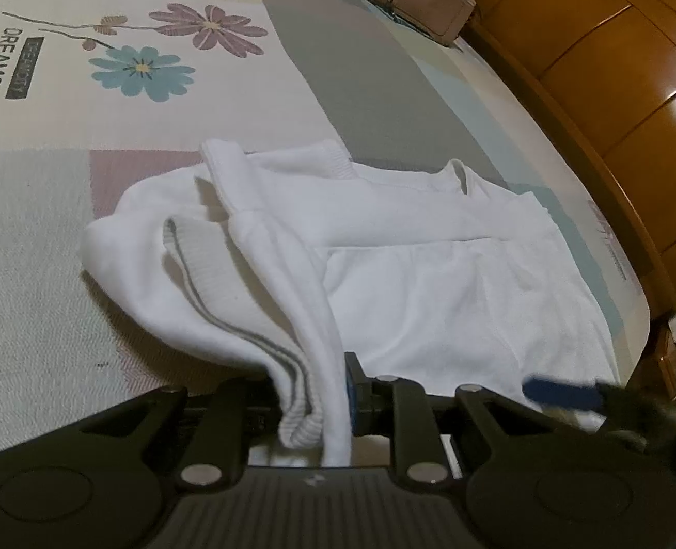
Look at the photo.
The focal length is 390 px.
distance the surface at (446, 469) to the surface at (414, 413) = 2cm
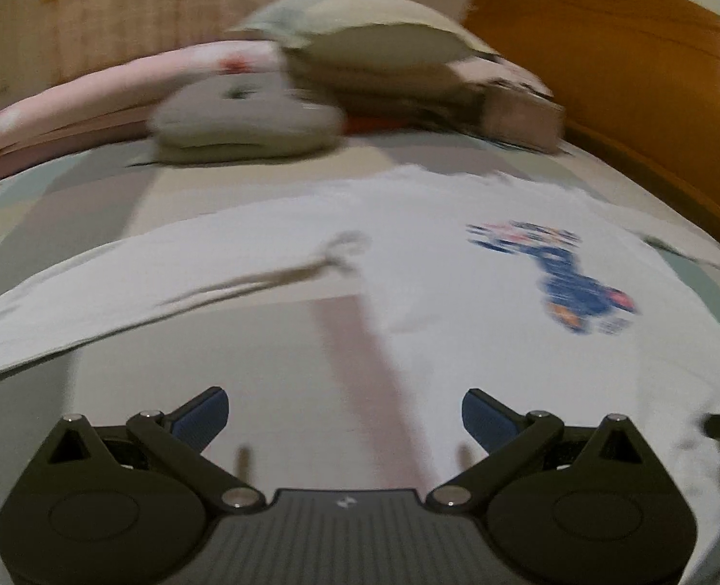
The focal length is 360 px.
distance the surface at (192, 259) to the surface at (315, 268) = 10cm
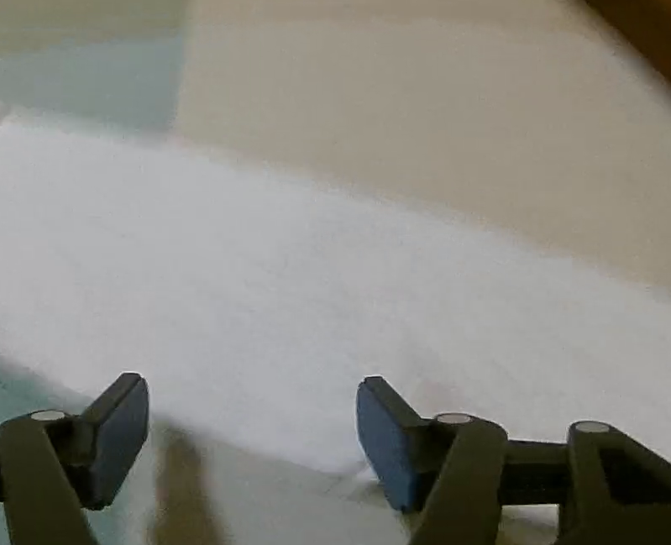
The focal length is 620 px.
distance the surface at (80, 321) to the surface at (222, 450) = 6cm
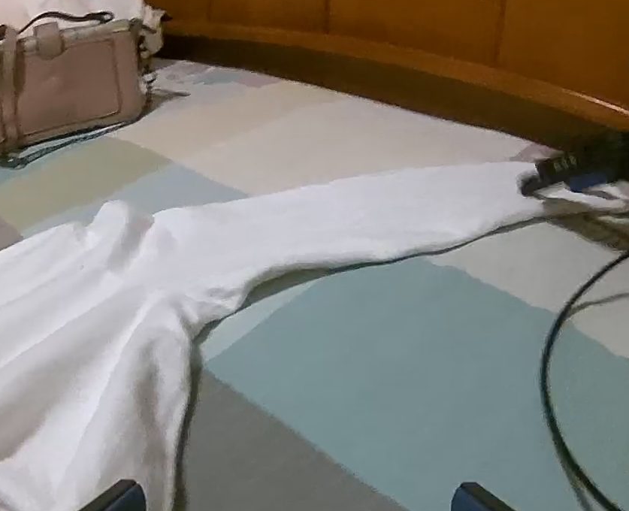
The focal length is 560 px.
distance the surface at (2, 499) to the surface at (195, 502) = 9cm
